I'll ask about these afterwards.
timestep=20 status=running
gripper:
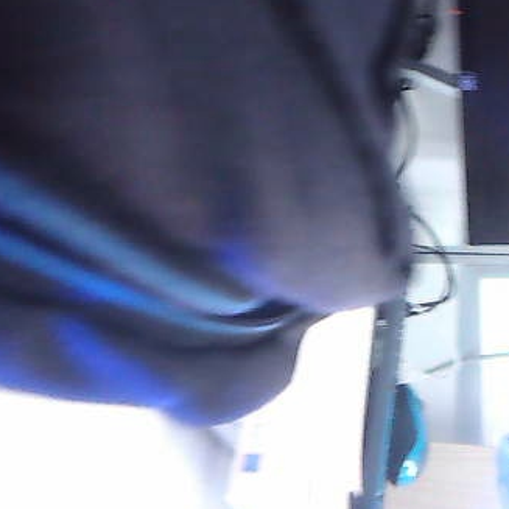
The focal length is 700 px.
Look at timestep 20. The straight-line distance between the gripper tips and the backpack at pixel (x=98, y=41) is 57 mm.
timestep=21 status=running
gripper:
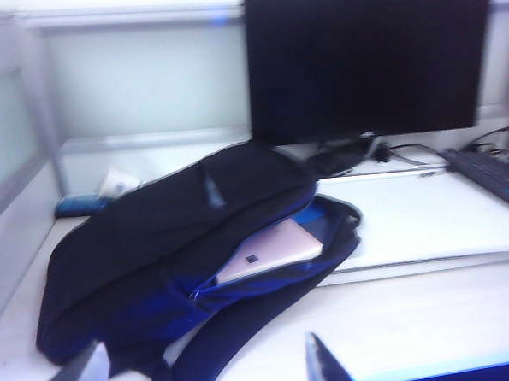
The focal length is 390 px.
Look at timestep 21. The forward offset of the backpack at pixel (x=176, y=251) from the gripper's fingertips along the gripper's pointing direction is 329 mm.
